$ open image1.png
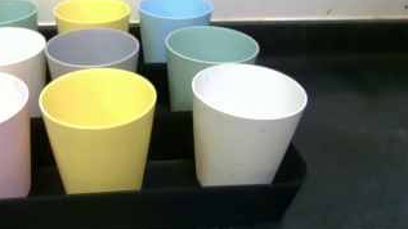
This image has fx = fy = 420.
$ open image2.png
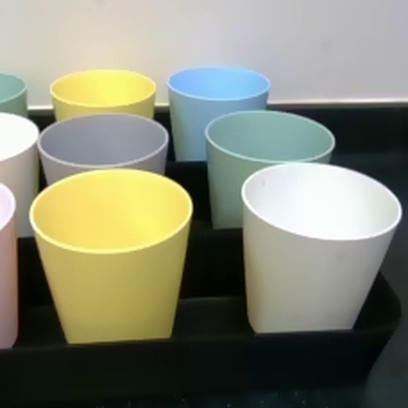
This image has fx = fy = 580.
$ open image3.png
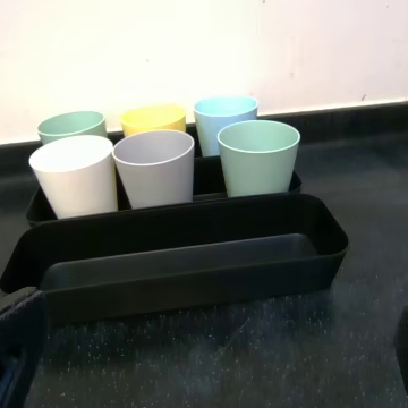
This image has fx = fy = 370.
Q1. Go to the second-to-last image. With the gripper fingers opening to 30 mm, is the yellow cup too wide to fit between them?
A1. Yes

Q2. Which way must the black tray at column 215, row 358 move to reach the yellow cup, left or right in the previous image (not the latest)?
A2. Left

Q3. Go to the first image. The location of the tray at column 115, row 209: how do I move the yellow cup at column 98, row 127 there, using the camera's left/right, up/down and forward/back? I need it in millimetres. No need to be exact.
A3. Right by 7 mm, down by 53 mm and forward by 34 mm

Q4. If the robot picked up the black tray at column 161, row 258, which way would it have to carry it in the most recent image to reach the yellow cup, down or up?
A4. Up

